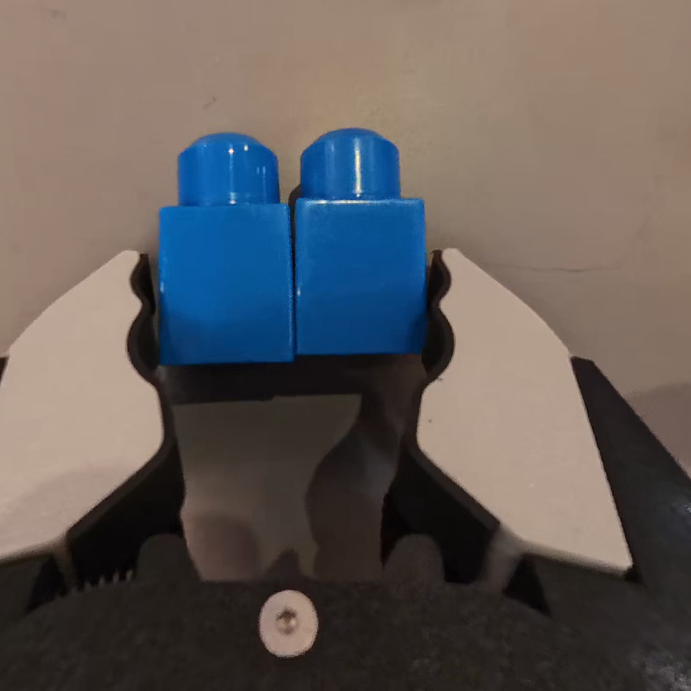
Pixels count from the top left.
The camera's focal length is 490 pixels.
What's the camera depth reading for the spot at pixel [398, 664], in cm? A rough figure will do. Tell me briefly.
Maybe 5 centimetres.
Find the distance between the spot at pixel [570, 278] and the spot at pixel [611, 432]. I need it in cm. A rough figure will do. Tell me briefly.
I get 9 centimetres.
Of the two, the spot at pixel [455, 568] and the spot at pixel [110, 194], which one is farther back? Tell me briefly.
The spot at pixel [110, 194] sits farther back.
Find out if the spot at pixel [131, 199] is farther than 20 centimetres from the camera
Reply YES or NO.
NO
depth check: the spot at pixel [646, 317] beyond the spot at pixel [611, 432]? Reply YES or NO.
YES
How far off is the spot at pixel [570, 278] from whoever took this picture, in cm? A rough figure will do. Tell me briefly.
About 16 centimetres.
